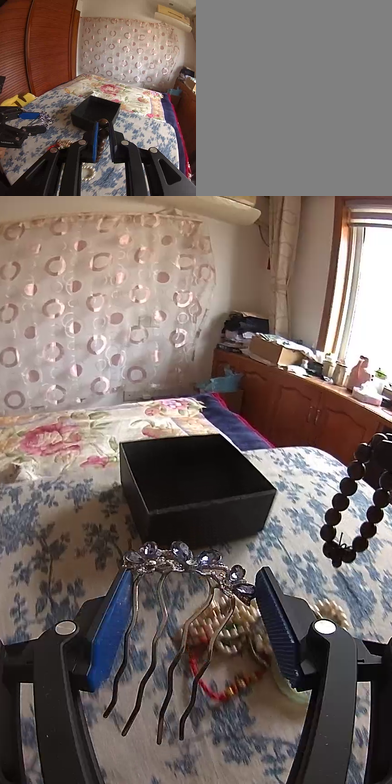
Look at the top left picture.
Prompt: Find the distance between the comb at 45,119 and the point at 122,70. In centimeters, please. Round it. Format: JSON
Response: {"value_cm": 205}

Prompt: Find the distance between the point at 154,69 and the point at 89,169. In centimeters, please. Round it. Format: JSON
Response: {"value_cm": 210}

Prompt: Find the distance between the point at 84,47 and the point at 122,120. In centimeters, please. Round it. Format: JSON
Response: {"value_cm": 224}

